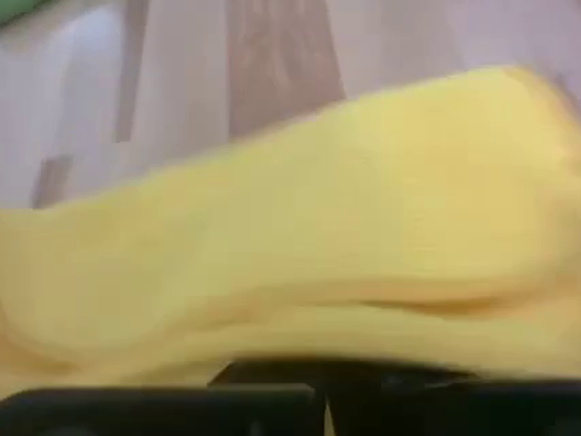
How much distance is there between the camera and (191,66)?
198 millimetres

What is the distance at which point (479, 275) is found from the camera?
9.8 cm

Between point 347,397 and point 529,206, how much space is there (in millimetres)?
65

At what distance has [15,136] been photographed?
0.669 feet

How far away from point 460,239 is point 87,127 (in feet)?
0.54

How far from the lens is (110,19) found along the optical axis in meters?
0.23

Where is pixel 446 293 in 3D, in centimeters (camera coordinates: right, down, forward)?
(3.4, 1.6, 9.7)

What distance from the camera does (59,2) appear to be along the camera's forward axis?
0.26m

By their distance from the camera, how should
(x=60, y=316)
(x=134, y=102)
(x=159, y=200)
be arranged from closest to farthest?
(x=60, y=316)
(x=159, y=200)
(x=134, y=102)

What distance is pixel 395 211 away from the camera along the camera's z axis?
109mm

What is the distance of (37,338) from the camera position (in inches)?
4.50

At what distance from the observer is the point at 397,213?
10.9 centimetres

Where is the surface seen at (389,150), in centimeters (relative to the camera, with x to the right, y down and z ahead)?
(2.6, -1.8, 11.9)

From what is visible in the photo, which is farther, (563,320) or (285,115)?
(285,115)

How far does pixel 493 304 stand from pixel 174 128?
136 millimetres

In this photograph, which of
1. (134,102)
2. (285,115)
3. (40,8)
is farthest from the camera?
(40,8)

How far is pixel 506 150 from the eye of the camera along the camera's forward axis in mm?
116

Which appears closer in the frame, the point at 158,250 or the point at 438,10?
the point at 158,250

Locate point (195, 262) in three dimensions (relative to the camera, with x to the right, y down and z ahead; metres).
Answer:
(-0.027, 0.012, 0.123)

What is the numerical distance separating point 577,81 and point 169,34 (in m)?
0.17

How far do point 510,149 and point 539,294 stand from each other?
0.04 m

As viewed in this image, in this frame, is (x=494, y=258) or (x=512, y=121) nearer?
(x=494, y=258)
